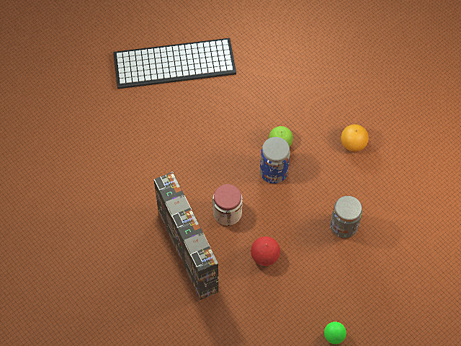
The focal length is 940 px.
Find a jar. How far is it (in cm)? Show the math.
Location: (274, 160)
Opposite edges: (261, 159), (289, 161)
Size in pixels = √((289 − 261)² + (161 − 159)²) = 28 px
Physical size ≈ 7.7 cm
Distance = focal length × physical size / size in pixels = 940 × 7.7 / 28 = 258.5 cm
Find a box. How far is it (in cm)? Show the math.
Location: (186, 236)
Opposite edges: (159, 177), (214, 293)
Size in pixels = √((214 − 159)² + (293 − 177)²) = 128 px
Physical size ≈ 33.9 cm
Distance = focal length × physical size / size in pixels = 940 × 33.9 / 128 = 249.0 cm
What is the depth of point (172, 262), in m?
2.551
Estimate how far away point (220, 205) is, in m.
2.515
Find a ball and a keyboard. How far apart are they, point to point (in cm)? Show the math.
Ball: pixel (335, 332), depth ≈ 240.2 cm
Keyboard: pixel (173, 63), depth ≈ 284.2 cm
Difference across the image ≈ 85.7 cm
Depth difference = 284.2 − 240.2 = 44.0 cm
Distance = √(difference across the image² + depth difference²) = √(85.7² + 44.0²) = 96.3 cm
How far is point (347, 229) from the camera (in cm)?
253.5
